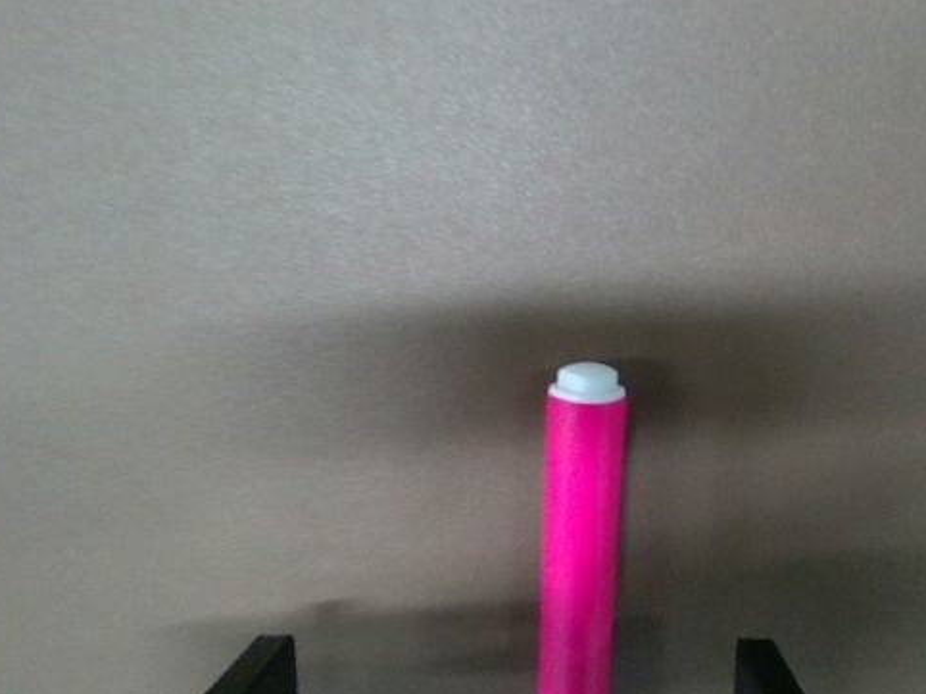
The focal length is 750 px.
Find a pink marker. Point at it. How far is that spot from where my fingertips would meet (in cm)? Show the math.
Where the fingertips would meet: pixel (518, 655), depth ~ 16.4 cm
Pink marker: pixel (586, 402), depth ~ 14.2 cm
Ahead = object depth - fingertip depth = 14.2 - 16.4 = -2.2 cm
Right of the fingertips ~ 1.4 cm
Down from the fingertips ~ -5.7 cm
Total distance = sqrt(ahead**2 + right**2 + down**2) = sqrt((-2.2)**2 + 1.4**2 + (-5.7)**2) = 6.3 cm
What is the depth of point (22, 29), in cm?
13.7
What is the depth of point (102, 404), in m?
0.152
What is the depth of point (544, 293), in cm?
14.9
